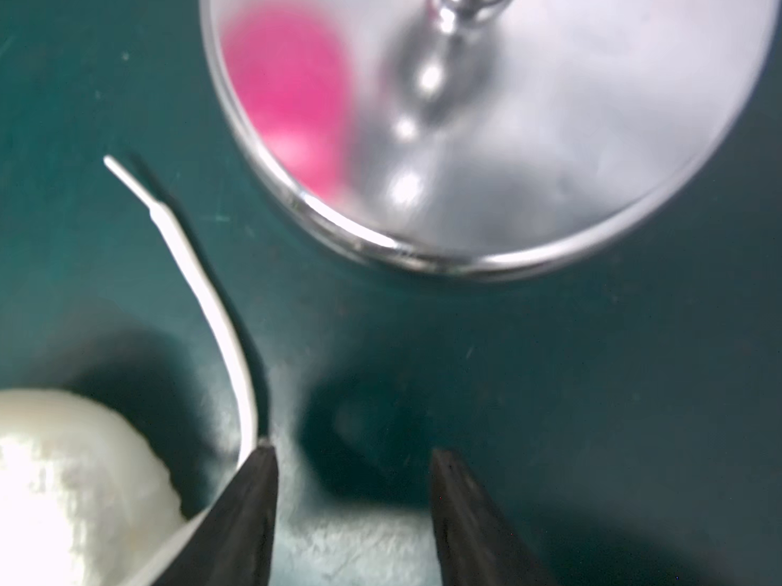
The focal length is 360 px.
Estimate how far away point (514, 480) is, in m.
0.108
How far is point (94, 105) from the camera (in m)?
0.124
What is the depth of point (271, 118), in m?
0.098
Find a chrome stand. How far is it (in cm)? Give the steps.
Location: (487, 122)
Endpoints: (226, 117), (737, 117)
Span in the image = 737 − 226 = 511 px
Real span ≈ 13.5 cm
Distance from the camera = focal length × real span ÷ span in the image = 360 × 13.5 ÷ 511 = 9.5 cm
